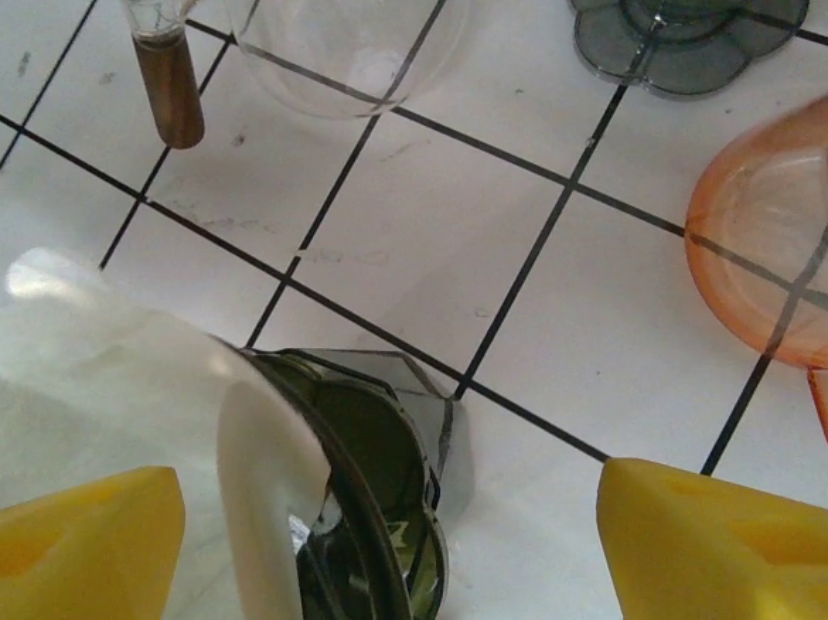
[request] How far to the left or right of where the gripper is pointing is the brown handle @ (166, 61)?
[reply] 84 mm left
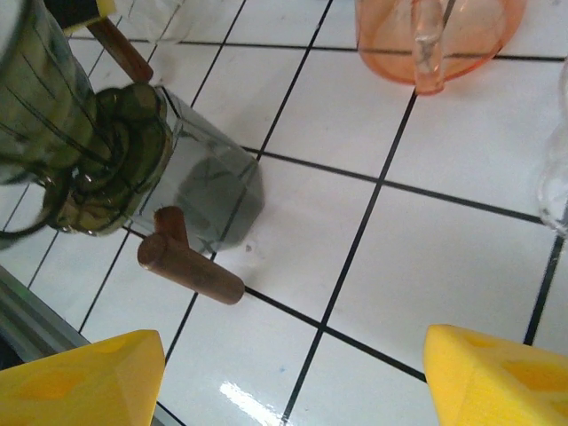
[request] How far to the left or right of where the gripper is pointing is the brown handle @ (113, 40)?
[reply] 156 mm left
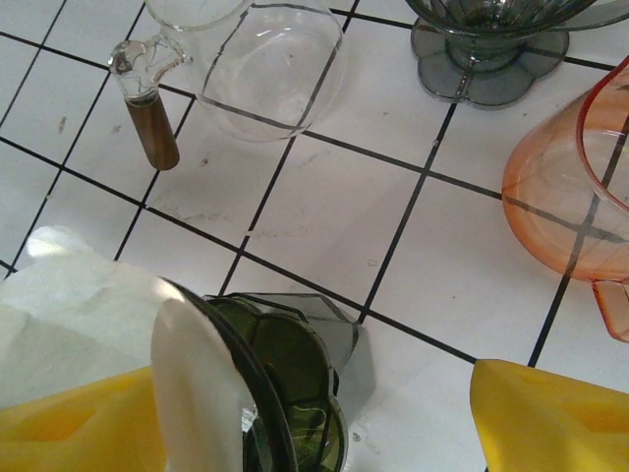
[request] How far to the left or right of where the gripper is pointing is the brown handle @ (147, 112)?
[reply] 102 mm left
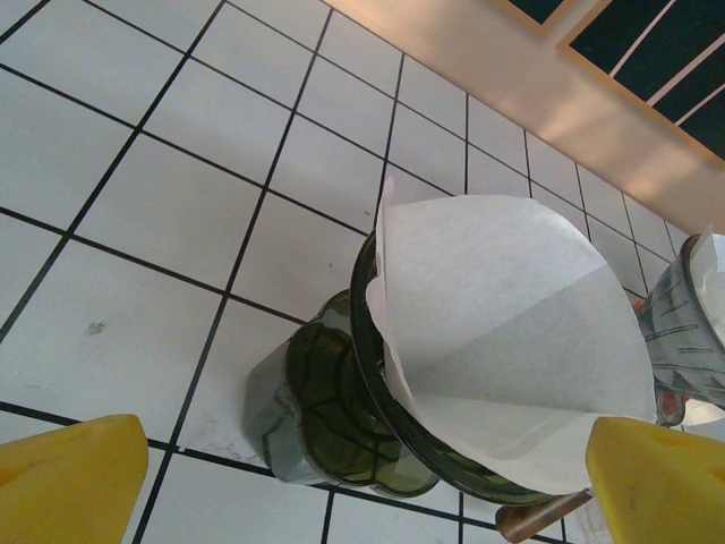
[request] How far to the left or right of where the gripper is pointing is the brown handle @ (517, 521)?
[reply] 95 mm right
